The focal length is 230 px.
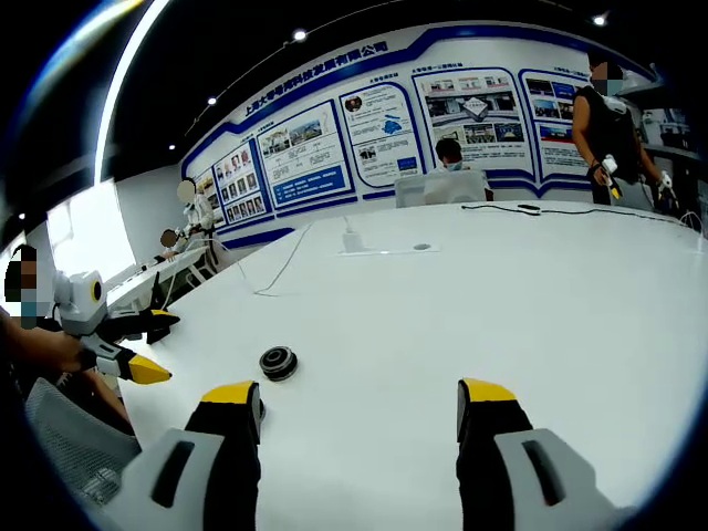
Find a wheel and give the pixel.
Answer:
[278, 361]

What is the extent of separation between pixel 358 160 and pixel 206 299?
2.061m

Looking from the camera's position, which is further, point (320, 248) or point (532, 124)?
point (532, 124)

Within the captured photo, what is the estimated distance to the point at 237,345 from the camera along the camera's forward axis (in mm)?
309

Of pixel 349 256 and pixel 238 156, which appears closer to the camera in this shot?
pixel 349 256

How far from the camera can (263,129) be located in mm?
2328

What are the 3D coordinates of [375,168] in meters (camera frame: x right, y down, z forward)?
(0.167, -1.034, 2.130)

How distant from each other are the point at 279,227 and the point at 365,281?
2807mm

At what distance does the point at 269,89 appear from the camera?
79.72 inches

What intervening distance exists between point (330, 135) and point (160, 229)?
3366 millimetres

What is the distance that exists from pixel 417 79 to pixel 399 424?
7.845ft

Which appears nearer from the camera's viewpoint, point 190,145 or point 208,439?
point 208,439

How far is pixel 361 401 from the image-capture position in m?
0.189

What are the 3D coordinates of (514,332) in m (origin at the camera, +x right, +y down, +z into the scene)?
(0.173, 0.065, 0.210)

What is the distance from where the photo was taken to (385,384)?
0.201 meters

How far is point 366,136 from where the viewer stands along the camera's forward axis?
6.543 ft

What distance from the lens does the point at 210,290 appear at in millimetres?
588

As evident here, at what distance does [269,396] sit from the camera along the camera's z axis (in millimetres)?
209
